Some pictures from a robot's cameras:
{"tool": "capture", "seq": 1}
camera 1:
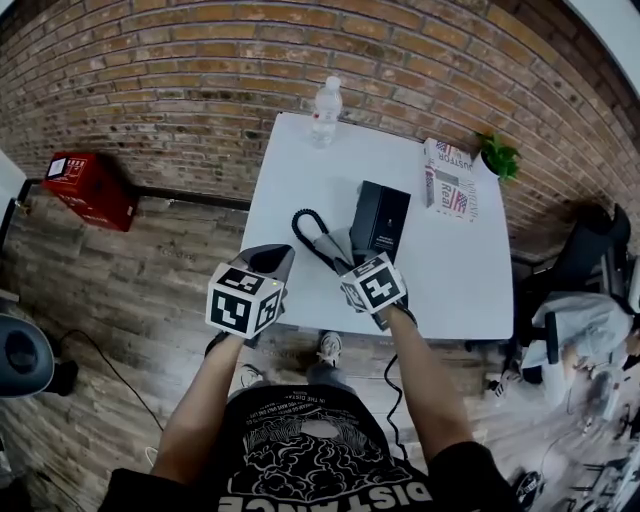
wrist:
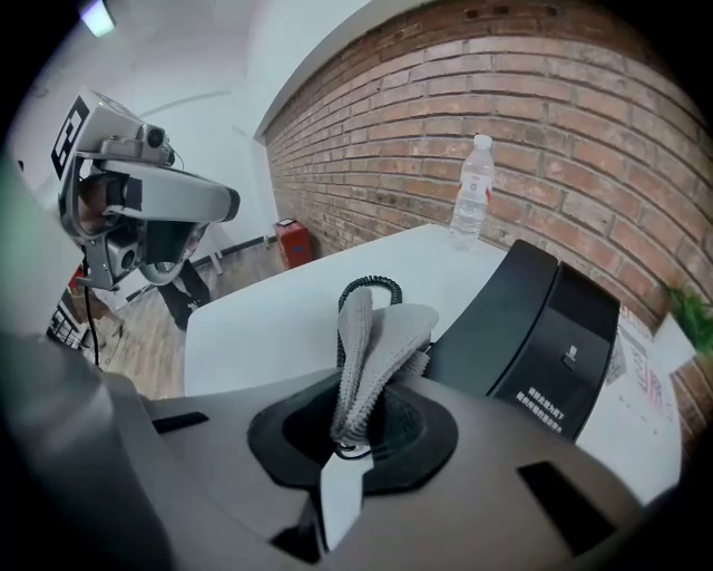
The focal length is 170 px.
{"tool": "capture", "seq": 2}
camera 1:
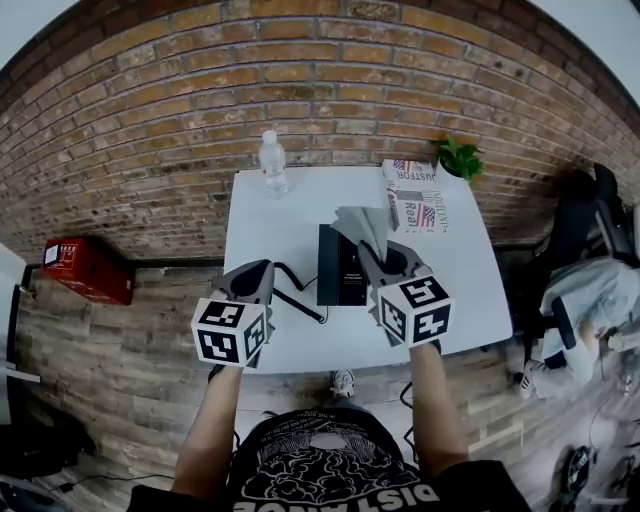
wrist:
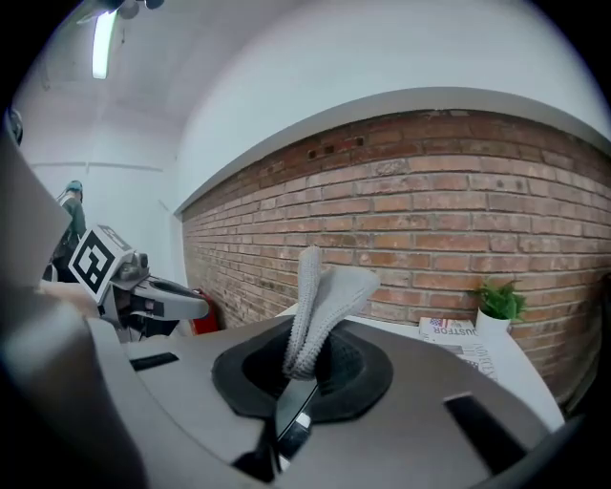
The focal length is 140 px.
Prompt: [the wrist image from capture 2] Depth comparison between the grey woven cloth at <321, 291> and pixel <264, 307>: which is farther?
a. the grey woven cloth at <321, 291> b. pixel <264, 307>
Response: b.

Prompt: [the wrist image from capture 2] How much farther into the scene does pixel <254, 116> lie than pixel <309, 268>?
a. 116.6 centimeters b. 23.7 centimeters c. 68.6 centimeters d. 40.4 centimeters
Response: d.

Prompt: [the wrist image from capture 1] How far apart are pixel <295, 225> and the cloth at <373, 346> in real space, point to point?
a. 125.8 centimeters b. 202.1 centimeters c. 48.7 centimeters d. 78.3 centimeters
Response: a.

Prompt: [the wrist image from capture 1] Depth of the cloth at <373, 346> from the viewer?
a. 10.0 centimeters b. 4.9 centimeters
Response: a.

